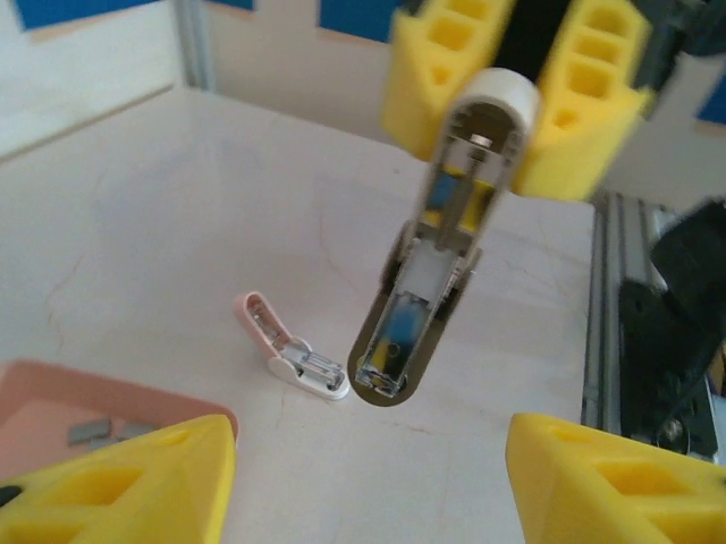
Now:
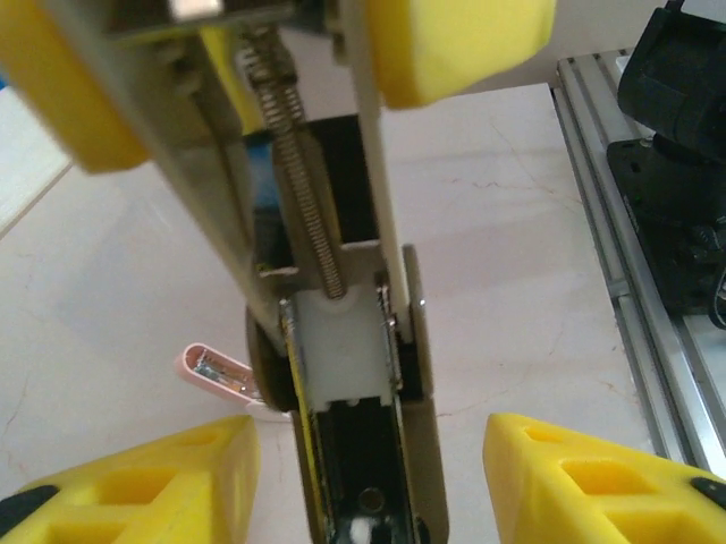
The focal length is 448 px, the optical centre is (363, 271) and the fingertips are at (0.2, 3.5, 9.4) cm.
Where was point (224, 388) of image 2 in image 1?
[262, 336]
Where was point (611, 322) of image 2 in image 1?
[577, 415]
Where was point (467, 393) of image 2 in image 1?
[447, 422]
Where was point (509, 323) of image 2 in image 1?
[496, 382]
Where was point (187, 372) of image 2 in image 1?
[242, 312]
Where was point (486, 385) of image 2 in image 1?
[463, 423]
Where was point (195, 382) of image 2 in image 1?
[243, 322]
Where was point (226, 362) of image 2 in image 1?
[270, 317]
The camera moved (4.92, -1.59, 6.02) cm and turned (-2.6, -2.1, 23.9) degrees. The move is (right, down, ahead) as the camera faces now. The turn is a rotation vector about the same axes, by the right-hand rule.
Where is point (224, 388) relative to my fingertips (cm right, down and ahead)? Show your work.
Match in image 1: (262, 336)
Lens distortion: small
With the camera's turn undone = (262, 336) rotated by (2.6, 2.1, -23.9) degrees = (310, 347)
Parallax in x = 310 − 224 = 86 px
Pixels from centre = 310 − 363 = -53 px
Depth = (focal length × move right − pixels from centre × move ahead) ÷ parallax = (448 × 4.92 − (-53) × 6.02) ÷ 86 = (2204.16 − (-319.06)) ÷ 86 = 2523.22 ÷ 86 = 29.3 cm
Right of the camera = (x − centre x) × depth ÷ focal length = (224 − 363) × 29.3 ÷ 448 = -9.1 cm
Down from the camera = (y − centre y) × depth ÷ focal length = (388 − 271) × 29.3 ÷ 448 = 7.7 cm
From the fingertips = (right, down, depth) − fingertips = (-9.1, 7.7, 29.3) − (0.2, 3.5, 9.4) = (-9.3, 4.2, 19.9) cm
If I closed now, would that point be between the fingertips? no
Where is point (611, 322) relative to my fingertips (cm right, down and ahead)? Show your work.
Match in image 1: (577, 415)
Lens distortion: small
With the camera's turn undone = (577, 415) rotated by (2.6, 2.1, -23.9) degrees = (632, 293)
Parallax in y = 293 − 322 = -29 px
Pixels from centre = 293 − 271 = 22 px
Depth = (focal length × move down − pixels from centre × move ahead) ÷ parallax = (448 × (-1.59) − 22 × 6.02) ÷ (-29) = (-712.32 − 132.44) ÷ (-29) = -844.76 ÷ (-29) = 29.1 cm
Right of the camera ≈ 16.3 cm
Down from the camera ≈ 3.4 cm
From the fingertips = (right, down, depth) − fingertips = (16.3, 3.4, 29.1) − (0.2, 3.5, 9.4) = (16.1, -0.1, 19.7) cm
If I closed now, would that point be between the fingertips? no
